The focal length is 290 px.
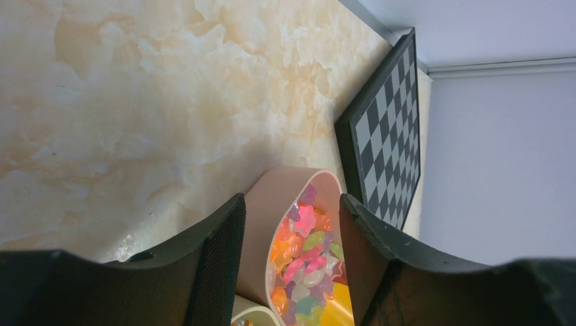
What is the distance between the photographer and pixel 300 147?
25.5 cm

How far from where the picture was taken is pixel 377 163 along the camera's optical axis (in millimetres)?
373

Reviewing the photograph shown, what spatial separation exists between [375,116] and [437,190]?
0.637 meters

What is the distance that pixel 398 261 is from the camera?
0.223ft

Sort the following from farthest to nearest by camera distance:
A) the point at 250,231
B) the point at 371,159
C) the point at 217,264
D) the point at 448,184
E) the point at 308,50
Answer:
the point at 448,184 → the point at 371,159 → the point at 308,50 → the point at 250,231 → the point at 217,264

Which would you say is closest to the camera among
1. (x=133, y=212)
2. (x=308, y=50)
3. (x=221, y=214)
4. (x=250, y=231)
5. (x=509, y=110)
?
(x=221, y=214)

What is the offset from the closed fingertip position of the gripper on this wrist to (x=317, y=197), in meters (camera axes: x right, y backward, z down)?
(0.019, -0.077, 0.007)

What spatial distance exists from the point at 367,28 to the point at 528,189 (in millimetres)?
694

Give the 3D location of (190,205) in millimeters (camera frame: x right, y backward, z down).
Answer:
(-57, -162, 23)

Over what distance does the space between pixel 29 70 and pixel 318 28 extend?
0.216m

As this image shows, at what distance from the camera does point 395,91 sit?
41.7 centimetres

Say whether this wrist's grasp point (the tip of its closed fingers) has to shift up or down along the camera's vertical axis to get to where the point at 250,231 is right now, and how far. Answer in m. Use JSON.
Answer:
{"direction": "down", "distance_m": 0.019}

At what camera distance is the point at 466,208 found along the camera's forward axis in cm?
83.6

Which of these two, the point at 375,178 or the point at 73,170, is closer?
the point at 73,170

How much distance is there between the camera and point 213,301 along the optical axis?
8.7cm

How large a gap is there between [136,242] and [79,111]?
0.064 meters

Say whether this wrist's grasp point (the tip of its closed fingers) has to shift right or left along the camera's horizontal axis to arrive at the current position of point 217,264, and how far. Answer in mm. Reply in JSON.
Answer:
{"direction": "left", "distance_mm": 23}

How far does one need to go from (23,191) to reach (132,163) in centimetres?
3.9

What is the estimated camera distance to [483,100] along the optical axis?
788 millimetres

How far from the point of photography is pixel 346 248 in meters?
0.125

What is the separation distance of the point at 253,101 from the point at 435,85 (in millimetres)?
808

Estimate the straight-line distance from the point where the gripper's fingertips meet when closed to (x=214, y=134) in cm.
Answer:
6.2

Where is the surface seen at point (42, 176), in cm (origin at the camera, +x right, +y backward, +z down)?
(-9.1, -10.5, 0.5)

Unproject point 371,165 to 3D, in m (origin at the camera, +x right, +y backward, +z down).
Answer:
(0.096, -0.356, 0.003)

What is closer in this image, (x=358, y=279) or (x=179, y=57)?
(x=358, y=279)

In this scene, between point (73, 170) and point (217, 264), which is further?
point (73, 170)

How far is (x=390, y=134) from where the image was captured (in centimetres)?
41.4
